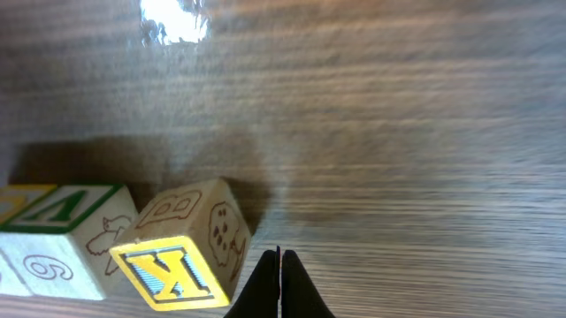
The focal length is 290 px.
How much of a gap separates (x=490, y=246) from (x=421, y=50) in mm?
74

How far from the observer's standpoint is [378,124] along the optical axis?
8.5 centimetres

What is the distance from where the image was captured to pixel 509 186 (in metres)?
0.088

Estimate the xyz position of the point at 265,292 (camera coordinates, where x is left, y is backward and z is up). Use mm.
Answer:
(3, -65, -31)

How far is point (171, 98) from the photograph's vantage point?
9.1 centimetres

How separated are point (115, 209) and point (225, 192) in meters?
0.041

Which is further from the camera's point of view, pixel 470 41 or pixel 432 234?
pixel 432 234

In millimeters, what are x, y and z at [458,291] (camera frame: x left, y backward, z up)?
(-70, -111, -52)

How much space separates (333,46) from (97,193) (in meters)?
0.097

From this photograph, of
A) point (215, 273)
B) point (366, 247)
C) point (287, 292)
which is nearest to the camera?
point (287, 292)

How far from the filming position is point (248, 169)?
9.9 cm

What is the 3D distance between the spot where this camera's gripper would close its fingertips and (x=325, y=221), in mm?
23

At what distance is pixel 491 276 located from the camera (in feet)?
0.347

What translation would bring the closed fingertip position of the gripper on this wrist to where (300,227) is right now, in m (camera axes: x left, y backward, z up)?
(-0.008, -0.013, 0.009)

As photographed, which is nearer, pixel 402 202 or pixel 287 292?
pixel 287 292

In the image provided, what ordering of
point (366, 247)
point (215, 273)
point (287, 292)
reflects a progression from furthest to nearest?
point (366, 247) → point (215, 273) → point (287, 292)

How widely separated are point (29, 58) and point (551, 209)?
0.571ft

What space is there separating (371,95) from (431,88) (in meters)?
0.016

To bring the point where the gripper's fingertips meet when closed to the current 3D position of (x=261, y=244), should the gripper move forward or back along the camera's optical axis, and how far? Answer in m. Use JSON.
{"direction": "forward", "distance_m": 0.020}

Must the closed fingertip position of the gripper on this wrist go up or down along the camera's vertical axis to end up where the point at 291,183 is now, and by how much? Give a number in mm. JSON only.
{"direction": "up", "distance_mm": 26}

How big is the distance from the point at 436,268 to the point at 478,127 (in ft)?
0.188

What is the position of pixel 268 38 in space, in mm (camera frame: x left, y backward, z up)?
(3, -79, 33)

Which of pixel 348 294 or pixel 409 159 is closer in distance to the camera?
pixel 409 159

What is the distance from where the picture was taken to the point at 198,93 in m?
0.089

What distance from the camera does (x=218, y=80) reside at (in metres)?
0.086

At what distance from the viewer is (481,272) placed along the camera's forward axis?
0.105m

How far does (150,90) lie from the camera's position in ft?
0.299
